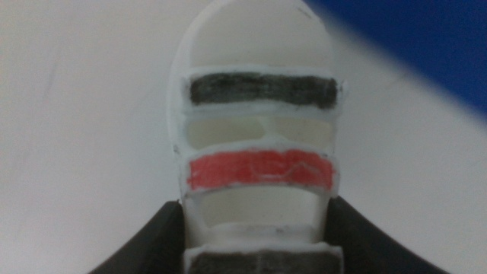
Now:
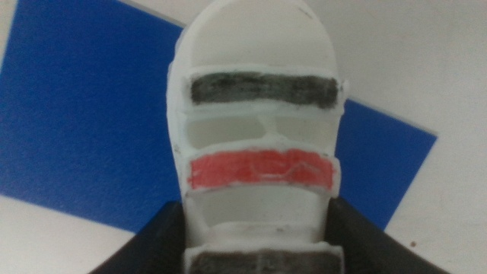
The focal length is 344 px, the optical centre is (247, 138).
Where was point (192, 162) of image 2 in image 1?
moved
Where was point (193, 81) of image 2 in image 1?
moved
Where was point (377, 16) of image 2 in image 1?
out of view
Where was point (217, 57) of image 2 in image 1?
moved
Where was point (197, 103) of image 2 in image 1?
moved
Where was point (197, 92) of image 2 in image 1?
moved
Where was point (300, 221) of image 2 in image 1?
moved
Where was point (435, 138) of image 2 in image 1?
out of view
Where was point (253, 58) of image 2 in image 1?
moved
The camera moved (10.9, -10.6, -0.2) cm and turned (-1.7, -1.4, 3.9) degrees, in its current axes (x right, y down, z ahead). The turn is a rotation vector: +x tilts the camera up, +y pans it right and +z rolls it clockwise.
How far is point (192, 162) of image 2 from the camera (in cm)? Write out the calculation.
Match in image 1: it moved, so can't triangulate
Depth by eye ≈ 9.2 cm
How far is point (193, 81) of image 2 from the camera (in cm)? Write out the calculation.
Match in image 1: it moved, so can't triangulate
Depth by eye ≈ 9.1 cm
